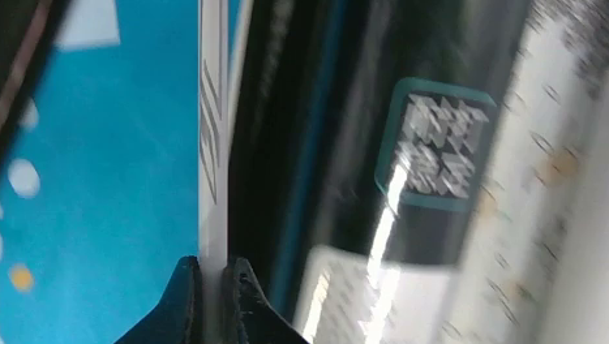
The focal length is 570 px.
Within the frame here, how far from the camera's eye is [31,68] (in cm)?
19.2

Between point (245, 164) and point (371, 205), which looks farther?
point (245, 164)

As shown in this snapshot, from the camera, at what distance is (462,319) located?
10.00 inches

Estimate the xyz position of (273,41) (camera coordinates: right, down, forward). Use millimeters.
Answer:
(-12, -47, 206)

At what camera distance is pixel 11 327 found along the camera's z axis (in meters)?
0.20

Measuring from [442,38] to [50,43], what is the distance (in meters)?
0.13

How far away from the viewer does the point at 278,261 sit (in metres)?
0.20

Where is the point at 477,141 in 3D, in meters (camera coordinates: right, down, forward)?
(0.052, -0.009, 0.182)

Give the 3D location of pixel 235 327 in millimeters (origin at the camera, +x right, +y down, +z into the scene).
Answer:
(-12, 27, 94)

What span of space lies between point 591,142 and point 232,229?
0.13 m

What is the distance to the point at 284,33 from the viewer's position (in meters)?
0.20

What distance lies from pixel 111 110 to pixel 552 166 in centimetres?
17.9

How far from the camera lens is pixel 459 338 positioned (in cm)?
25.5

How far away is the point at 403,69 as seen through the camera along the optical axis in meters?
0.17

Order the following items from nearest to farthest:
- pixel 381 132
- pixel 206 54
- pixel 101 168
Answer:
1. pixel 206 54
2. pixel 381 132
3. pixel 101 168

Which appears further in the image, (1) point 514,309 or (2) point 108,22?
(1) point 514,309

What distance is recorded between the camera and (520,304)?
25.5cm

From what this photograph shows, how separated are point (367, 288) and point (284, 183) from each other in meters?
0.05

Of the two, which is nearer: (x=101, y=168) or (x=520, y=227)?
(x=101, y=168)

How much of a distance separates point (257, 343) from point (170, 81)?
0.14 m

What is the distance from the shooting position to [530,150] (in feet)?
0.81

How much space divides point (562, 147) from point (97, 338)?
20.2 cm

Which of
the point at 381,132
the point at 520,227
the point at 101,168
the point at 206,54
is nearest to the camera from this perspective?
the point at 206,54
